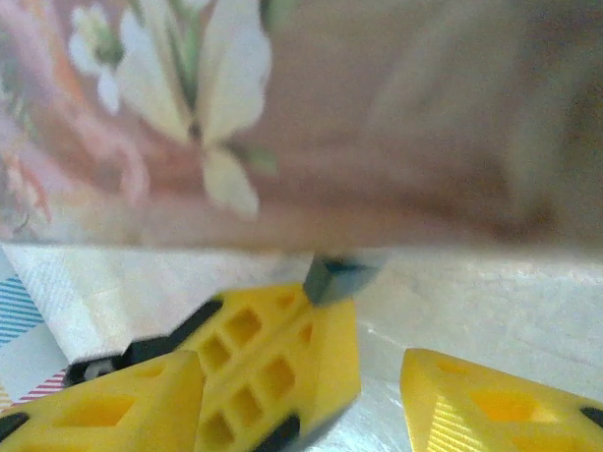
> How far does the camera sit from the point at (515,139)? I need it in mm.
Estimated at 101 millimetres.
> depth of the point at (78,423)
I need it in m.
Roughly 0.067 metres.
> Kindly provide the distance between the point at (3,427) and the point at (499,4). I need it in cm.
It comes to 12.9 centimetres.
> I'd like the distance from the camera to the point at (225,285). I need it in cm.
About 21.6 centimetres.
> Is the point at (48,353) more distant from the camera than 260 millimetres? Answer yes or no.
yes
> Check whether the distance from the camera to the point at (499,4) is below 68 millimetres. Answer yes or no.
no
